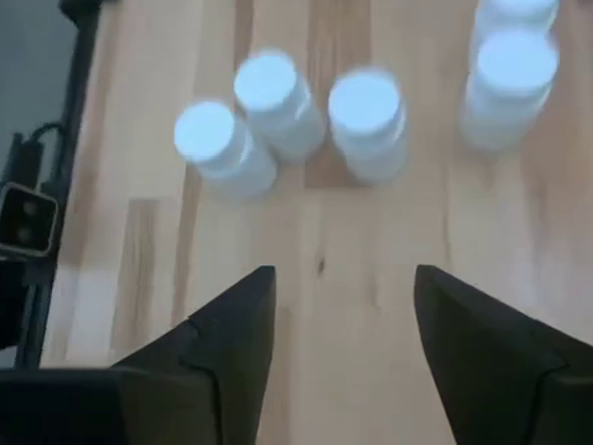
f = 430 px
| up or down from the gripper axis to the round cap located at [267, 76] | Up |
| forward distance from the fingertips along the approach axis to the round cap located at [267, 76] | 14.6 centimeters |
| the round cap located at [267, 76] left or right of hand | Left |
